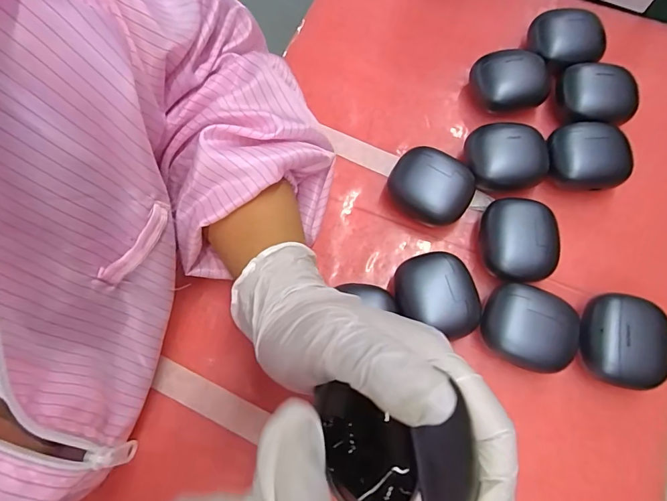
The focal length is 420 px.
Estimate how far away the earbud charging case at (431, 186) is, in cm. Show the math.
Endpoints: (394, 166), (468, 206)
Real size ≈ 6.0 cm
Size in pixels = √((468 − 394)² + (206 − 166)²) = 84 px
Distance = focal length × real size ÷ size in pixels = 420 × 6.0 ÷ 84 = 30.0 cm
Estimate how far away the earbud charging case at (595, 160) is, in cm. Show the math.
Endpoints: (549, 155), (633, 156)
Real size ≈ 6.1 cm
Size in pixels = √((633 − 549)² + (156 − 155)²) = 84 px
Distance = focal length × real size ÷ size in pixels = 420 × 6.1 ÷ 84 = 30.5 cm
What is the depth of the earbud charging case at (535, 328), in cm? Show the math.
Endpoints: (480, 328), (579, 328)
Real size ≈ 6.2 cm
Size in pixels = 579 − 480 = 99 px
Distance = focal length × real size ÷ size in pixels = 420 × 6.2 ÷ 99 = 26.3 cm
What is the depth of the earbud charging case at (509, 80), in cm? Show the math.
Endpoints: (468, 79), (551, 79)
Real size ≈ 6.5 cm
Size in pixels = 551 − 468 = 83 px
Distance = focal length × real size ÷ size in pixels = 420 × 6.5 ÷ 83 = 32.9 cm
